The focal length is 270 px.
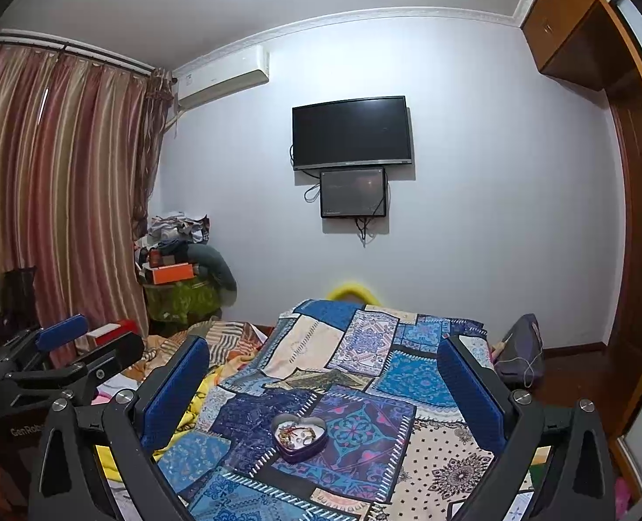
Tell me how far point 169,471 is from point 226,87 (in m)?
2.28

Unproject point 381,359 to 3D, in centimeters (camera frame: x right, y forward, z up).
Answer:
(18.5, 78.1, -30.4)

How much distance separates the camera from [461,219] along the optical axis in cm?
143.6

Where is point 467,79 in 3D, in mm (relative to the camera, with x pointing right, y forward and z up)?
(935, 1256, 1164)

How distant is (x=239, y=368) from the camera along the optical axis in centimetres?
79.0

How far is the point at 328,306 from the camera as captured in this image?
3.356 feet

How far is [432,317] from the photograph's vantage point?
943mm

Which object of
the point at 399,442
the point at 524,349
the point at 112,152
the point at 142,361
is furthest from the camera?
the point at 112,152

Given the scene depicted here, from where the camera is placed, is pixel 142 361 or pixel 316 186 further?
pixel 316 186

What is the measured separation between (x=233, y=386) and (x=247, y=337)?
0.61m

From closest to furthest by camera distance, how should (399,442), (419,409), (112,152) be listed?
(399,442)
(419,409)
(112,152)

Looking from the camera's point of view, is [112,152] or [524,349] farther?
[112,152]

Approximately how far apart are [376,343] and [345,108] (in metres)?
1.35

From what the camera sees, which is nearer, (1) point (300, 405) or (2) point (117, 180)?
(1) point (300, 405)

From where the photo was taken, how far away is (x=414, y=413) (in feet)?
1.50

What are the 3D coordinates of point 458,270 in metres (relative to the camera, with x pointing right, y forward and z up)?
(0.831, 1.485, -0.062)

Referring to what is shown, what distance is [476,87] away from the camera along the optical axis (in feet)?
4.09

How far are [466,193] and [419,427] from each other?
1.39 metres

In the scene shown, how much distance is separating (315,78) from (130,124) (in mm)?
1534

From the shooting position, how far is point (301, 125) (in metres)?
1.56

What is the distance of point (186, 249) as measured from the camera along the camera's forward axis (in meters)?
1.65

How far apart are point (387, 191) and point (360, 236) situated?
326mm

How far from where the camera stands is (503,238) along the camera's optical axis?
136.4 cm
